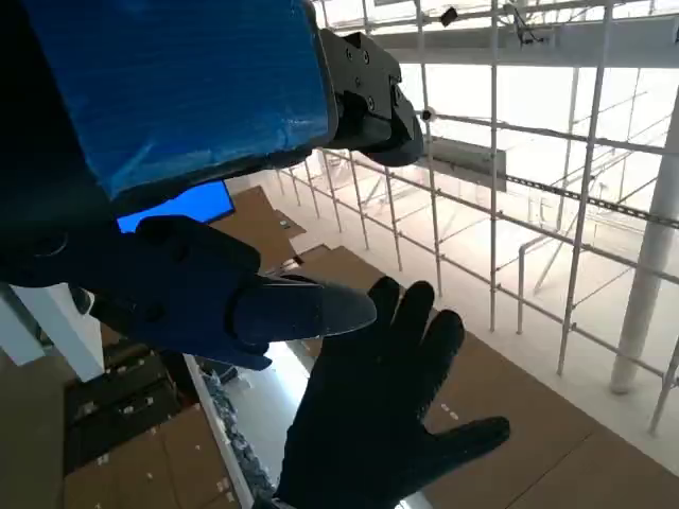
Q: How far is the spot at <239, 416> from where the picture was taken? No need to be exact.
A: 101 in
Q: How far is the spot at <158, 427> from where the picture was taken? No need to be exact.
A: 90 in
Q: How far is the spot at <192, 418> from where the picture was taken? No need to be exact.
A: 91 in
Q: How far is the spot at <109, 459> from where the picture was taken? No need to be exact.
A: 84 in
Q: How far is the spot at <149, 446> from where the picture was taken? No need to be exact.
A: 86 in
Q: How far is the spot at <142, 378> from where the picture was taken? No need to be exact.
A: 103 in
